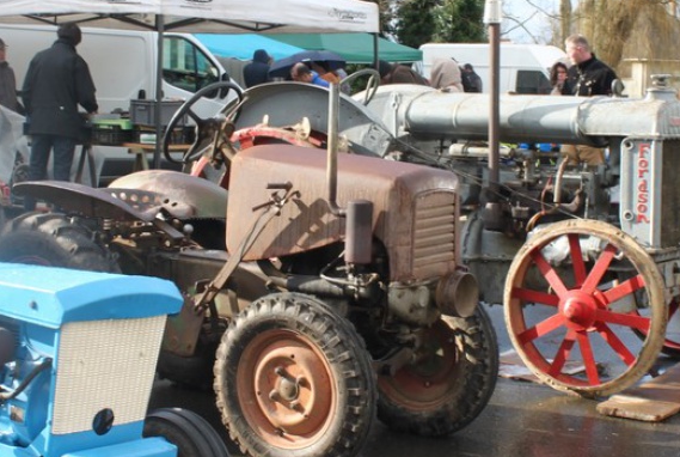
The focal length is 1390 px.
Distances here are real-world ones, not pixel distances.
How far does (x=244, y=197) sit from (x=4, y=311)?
6.73ft

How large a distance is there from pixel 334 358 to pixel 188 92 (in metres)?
11.5

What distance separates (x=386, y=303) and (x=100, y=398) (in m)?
1.94

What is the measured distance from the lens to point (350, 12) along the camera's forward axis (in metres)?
13.2

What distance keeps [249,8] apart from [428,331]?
20.5ft

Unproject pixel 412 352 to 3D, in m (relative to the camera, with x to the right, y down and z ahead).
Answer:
(0.33, 0.56, 6.25)

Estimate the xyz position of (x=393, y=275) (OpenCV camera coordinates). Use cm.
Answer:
(22, 20, 576)

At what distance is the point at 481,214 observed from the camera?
760 centimetres

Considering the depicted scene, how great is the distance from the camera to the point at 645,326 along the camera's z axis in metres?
6.67

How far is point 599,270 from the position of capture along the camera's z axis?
6.65 metres

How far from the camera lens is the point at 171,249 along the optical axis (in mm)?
6460

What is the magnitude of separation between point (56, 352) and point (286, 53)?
21.5 meters

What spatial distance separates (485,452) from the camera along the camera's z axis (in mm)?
6070

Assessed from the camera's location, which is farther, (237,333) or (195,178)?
(195,178)

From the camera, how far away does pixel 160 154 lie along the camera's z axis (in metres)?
7.65

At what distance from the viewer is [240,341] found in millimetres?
5657

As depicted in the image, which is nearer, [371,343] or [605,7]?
[371,343]

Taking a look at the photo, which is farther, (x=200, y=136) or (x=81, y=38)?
(x=81, y=38)

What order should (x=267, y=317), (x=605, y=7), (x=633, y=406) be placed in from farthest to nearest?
1. (x=605, y=7)
2. (x=633, y=406)
3. (x=267, y=317)

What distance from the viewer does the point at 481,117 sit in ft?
25.7

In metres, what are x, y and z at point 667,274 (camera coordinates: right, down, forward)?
(1.70, 0.24, 7.22)

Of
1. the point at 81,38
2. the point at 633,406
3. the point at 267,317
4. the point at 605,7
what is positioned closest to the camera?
the point at 267,317

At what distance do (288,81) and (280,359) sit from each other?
2454 millimetres
